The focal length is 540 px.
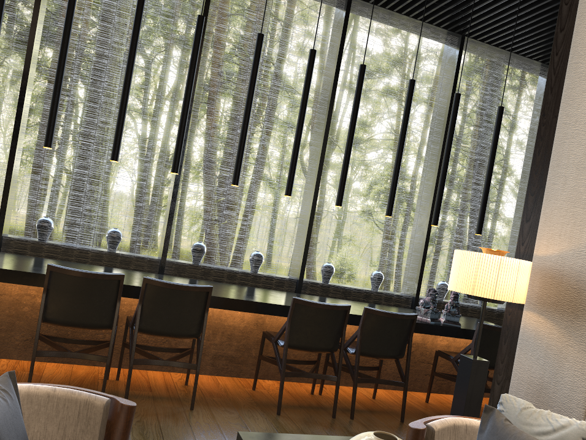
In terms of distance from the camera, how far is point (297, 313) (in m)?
3.86

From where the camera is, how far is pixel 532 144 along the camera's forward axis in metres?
6.99

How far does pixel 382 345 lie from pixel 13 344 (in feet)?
9.01

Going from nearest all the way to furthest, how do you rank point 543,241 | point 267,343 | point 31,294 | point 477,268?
point 477,268
point 543,241
point 31,294
point 267,343

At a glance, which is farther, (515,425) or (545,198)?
(545,198)

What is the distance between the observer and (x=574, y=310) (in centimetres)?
254

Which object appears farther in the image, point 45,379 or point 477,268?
point 45,379

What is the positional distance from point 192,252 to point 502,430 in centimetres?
405

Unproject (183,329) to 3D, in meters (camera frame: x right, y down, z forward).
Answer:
(-0.74, 0.73, 3.63)

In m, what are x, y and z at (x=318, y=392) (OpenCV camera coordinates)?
(0.21, 1.43, 4.43)

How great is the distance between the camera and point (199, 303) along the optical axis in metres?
3.63

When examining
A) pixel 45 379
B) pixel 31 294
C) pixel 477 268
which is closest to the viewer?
pixel 477 268

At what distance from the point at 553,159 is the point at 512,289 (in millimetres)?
771

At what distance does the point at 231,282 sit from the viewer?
5764 millimetres

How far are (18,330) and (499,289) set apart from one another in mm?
3348

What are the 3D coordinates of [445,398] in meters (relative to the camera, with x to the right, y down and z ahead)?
(1.43, 1.67, 5.03)

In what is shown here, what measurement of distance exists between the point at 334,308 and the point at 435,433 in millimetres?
1681

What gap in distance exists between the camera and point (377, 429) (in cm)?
380

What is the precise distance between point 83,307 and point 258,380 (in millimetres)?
1736

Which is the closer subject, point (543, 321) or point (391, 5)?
point (543, 321)

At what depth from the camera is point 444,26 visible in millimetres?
6422

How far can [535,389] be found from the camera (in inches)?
105

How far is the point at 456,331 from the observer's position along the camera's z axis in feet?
15.8
